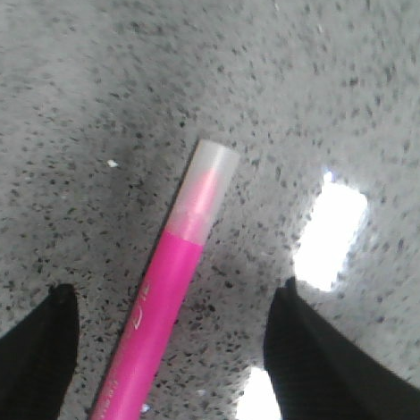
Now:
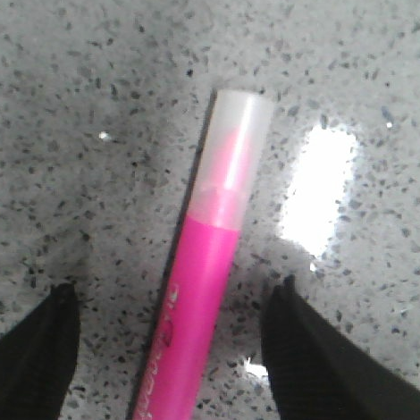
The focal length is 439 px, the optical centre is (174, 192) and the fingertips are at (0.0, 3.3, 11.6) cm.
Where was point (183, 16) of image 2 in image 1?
[183, 84]
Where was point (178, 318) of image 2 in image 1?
[147, 310]
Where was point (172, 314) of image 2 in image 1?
[143, 307]
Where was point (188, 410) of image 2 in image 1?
[147, 385]
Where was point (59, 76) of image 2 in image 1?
[85, 115]
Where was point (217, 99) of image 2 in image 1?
[198, 146]
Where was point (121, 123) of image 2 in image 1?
[126, 155]
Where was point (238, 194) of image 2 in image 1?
[203, 217]
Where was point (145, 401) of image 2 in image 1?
[113, 372]
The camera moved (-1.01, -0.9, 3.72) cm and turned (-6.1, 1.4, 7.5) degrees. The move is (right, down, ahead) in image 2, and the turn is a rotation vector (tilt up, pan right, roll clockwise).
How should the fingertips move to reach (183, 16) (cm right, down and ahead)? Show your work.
Match in image 1: (183, 84)
Lens distortion: small
Corrected for the turn = (183, 84) rotated by (6.1, -1.4, -7.5) degrees = (155, 33)
Parallax in x = 155 - 183 = -28 px
Pixels from centre = 155 - 174 = -19 px
Depth = (focal length · move right - pixels from centre · move ahead) / parallax = (439 · (-1.01) - (-19) · 3.72) / (-28) = (-443.39 - (-70.68)) / (-28) = -372.71 / (-28) = 13.3 cm
Right of the camera = (x - centre x) · depth / focal length = (183 - 174) · 13.3 / 439 = 0.3 cm
Down from the camera = (y - centre y) · depth / focal length = (16 - 192) · 13.3 / 439 = -5.3 cm
Offset = (right, down, depth) - fingertips = (0.3, -5.3, 13.3) - (0.0, 3.3, 11.6) = (0.3, -8.6, 1.7) cm
Would the fingertips close on that exact spot? no
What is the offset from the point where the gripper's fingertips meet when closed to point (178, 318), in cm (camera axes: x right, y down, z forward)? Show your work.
Match in image 1: (147, 310)
Lens distortion: small
Corrected for the turn = (147, 310) rotated by (6.1, -1.4, -7.5) degrees = (149, 264)
Parallax in y = 264 - 318 = -54 px
Pixels from centre = 264 - 192 = 72 px
Depth = (focal length · move down - pixels from centre · move ahead) / parallax = (439 · (-0.9) - 72 · 3.72) / (-54) = (-395.1 - 267.84) / (-54) = -662.94 / (-54) = 12.3 cm
Right of the camera = (x - centre x) · depth / focal length = (178 - 174) · 12.3 / 439 = 0.1 cm
Down from the camera = (y - centre y) · depth / focal length = (318 - 192) · 12.3 / 439 = 3.5 cm
Offset = (right, down, depth) - fingertips = (0.1, 3.5, 12.3) - (0.0, 3.3, 11.6) = (0.1, 0.2, 0.7) cm
Would the fingertips close on that exact spot? maybe
